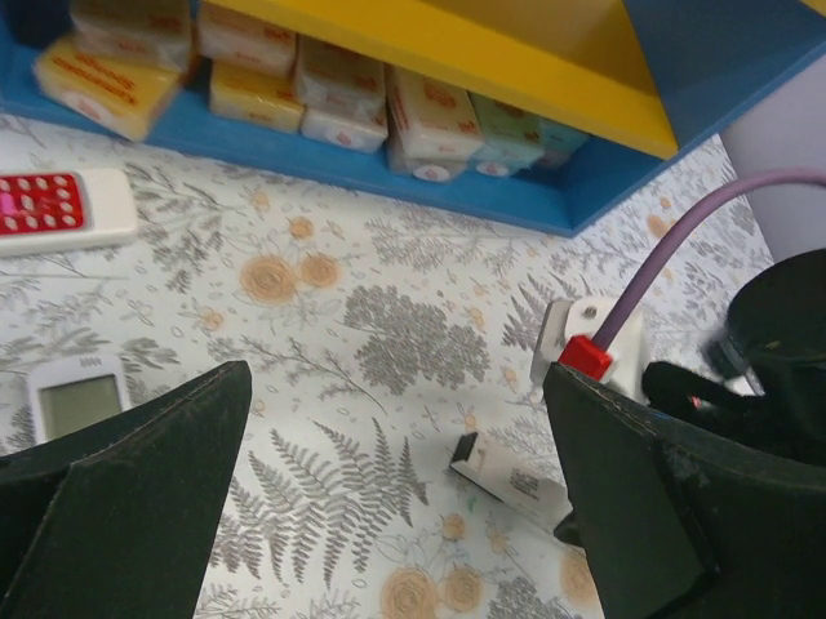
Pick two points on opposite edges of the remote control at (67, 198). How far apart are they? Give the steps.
Physical size ≈ 5.1 cm
Edge pixels: (66, 171), (69, 249)
Apparent size = √((69 − 66)² + (249 − 171)²) = 78 px
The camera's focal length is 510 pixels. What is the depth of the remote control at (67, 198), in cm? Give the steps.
Depth = focal length × physical size ÷ apparent size = 510 × 5.1 ÷ 78 = 33.3 cm
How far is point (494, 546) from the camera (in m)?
0.364
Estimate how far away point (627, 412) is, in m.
0.102
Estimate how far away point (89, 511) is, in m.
0.075
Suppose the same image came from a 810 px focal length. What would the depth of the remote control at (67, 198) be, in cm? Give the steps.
Depth = focal length × physical size ÷ apparent size = 810 × 5.1 ÷ 78 = 53.0 cm
